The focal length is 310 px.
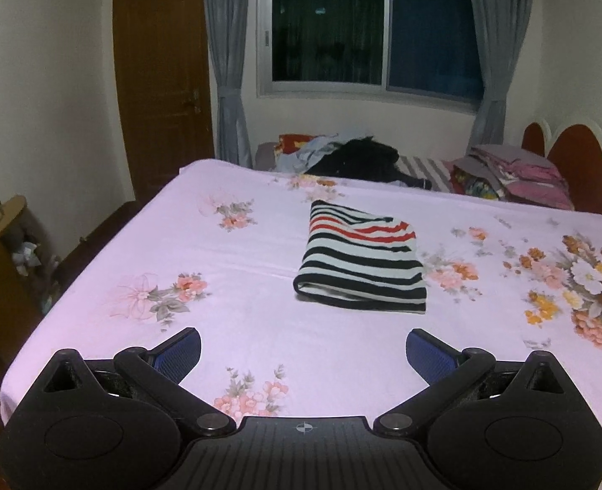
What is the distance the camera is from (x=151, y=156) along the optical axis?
2.319 meters

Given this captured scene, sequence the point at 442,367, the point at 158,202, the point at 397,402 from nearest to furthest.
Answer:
the point at 442,367 → the point at 397,402 → the point at 158,202

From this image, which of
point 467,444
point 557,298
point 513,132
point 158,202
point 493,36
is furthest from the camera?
point 513,132

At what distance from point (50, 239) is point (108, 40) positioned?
162.6 cm

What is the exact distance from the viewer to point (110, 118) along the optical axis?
2136mm

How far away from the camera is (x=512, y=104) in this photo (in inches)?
70.14

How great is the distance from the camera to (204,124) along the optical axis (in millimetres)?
2147

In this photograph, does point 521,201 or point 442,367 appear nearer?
point 442,367

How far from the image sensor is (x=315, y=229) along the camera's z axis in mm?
579

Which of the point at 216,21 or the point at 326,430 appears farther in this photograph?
the point at 216,21

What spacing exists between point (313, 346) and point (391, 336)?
0.119 metres

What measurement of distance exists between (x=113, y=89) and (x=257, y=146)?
137.2cm

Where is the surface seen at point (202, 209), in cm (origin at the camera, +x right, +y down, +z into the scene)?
(-23.4, -8.6, 71.9)

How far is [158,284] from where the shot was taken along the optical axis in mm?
511

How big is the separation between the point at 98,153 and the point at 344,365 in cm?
259.3

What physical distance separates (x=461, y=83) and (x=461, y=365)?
7.995 ft

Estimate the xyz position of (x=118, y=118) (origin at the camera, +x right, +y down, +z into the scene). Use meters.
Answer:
(-1.529, -1.072, 2.153)

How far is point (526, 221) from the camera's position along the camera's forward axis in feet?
2.487

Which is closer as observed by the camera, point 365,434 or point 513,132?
point 365,434

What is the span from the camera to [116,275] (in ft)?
1.693

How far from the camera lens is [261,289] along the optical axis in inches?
20.35

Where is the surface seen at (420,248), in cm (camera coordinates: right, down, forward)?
(26.0, 0.6, 64.6)

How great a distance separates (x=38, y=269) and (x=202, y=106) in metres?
1.599
